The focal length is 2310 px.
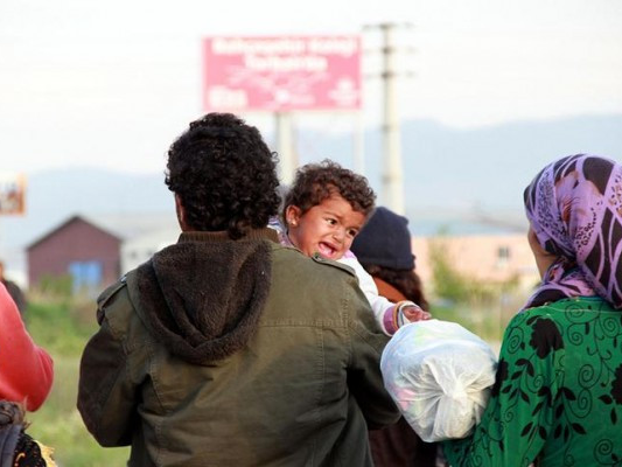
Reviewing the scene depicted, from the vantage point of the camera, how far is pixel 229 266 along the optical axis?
6007mm

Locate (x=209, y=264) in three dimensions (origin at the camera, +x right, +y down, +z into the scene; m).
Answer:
(-0.26, 0.08, 6.02)

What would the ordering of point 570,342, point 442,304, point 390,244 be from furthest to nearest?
point 442,304, point 390,244, point 570,342

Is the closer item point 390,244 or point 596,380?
point 596,380

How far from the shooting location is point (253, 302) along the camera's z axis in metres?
5.96

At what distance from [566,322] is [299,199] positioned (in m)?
2.81

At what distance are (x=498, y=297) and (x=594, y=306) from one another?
58065 mm

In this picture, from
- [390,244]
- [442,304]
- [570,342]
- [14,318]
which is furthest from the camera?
[442,304]

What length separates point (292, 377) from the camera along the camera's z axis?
6.03m

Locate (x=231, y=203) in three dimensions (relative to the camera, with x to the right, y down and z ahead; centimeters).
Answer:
(-21, -8, 613)

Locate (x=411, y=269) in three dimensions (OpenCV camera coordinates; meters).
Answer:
(0.39, 0.14, 9.01)

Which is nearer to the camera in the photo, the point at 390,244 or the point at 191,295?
the point at 191,295

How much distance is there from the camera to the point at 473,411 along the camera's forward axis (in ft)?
18.6

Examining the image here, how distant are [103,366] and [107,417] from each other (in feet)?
0.45

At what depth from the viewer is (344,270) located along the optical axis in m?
6.31

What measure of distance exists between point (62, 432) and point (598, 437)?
59.4 feet

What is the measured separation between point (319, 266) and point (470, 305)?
58006 mm

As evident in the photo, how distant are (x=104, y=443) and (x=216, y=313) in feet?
2.21

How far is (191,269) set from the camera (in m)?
6.02

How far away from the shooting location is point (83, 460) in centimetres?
1979

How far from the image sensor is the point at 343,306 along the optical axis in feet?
20.2

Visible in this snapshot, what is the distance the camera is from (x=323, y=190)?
327 inches

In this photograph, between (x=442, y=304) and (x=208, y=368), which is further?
(x=442, y=304)
